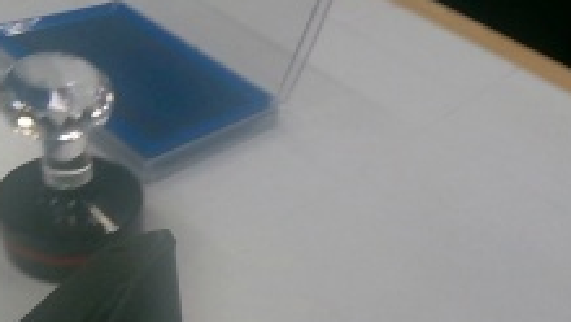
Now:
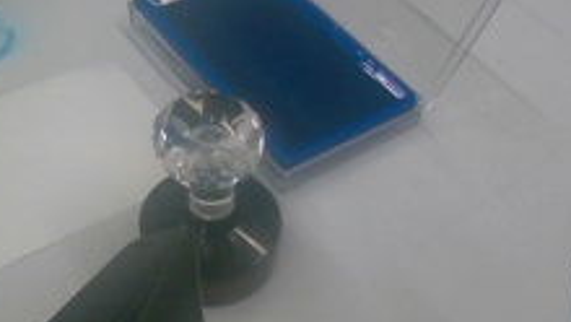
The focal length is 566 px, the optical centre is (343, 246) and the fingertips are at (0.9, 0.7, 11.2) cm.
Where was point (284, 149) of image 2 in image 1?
[145, 140]
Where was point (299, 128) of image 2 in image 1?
[159, 125]
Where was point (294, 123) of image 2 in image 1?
[153, 121]
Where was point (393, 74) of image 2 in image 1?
[243, 82]
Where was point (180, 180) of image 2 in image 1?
[34, 156]
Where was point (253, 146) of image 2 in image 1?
[100, 100]
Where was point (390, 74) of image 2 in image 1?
[241, 82]
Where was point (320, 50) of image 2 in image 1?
[174, 65]
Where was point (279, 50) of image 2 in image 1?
[134, 66]
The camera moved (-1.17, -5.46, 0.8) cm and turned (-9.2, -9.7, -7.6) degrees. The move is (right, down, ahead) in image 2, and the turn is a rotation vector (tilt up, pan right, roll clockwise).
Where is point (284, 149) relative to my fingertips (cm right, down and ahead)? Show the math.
In image 1: (145, 140)
Lens distortion: small
With the camera's turn undone = (145, 140) rotated by (9.2, 9.7, 7.6) degrees = (262, 29)
Disparity in y = 29 - 149 = -120 px
Pixels from centre = 29 - 246 = -217 px
Depth = (focal length * move down - pixels from centre * move ahead) / disparity = (566 * (-5.46) - (-217) * 0.8) / (-120) = (-3090.36 - (-173.6)) / (-120) = -2916.76 / (-120) = 24.3 cm
Right of the camera = (x - centre x) * depth / focal length = (284 - 343) * 24.3 / 566 = -2.5 cm
Down from the camera = (y - centre y) * depth / focal length = (149 - 246) * 24.3 / 566 = -4.2 cm
Offset = (right, down, depth) - fingertips = (-2.5, -4.2, 24.3) - (0.9, 0.7, 11.2) = (-3.4, -4.9, 13.1) cm
Is that point where the fingertips would close? no
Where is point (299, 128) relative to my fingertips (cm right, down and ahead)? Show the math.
In image 1: (159, 125)
Lens distortion: small
With the camera's turn undone = (159, 125) rotated by (9.2, 9.7, 7.6) degrees = (277, 15)
Disparity in y = 15 - 128 = -113 px
Pixels from centre = 15 - 246 = -231 px
Depth = (focal length * move down - pixels from centre * move ahead) / disparity = (566 * (-5.46) - (-231) * 0.8) / (-113) = (-3090.36 - (-184.8)) / (-113) = -2905.56 / (-113) = 25.7 cm
Right of the camera = (x - centre x) * depth / focal length = (299 - 343) * 25.7 / 566 = -2.0 cm
Down from the camera = (y - centre y) * depth / focal length = (128 - 246) * 25.7 / 566 = -5.4 cm
Offset = (right, down, depth) - fingertips = (-2.0, -5.4, 25.7) - (0.9, 0.7, 11.2) = (-2.9, -6.1, 14.5) cm
Is that point where the fingertips would close? no
